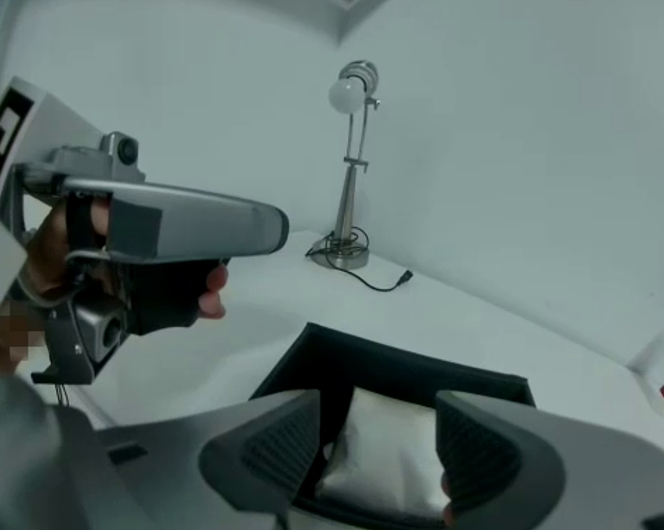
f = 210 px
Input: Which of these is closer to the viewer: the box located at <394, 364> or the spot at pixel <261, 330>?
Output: The box located at <394, 364>.
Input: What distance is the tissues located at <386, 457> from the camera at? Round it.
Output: 11 cm.
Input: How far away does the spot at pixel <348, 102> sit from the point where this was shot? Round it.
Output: 25 cm.
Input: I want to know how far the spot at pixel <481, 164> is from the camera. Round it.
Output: 38 cm.
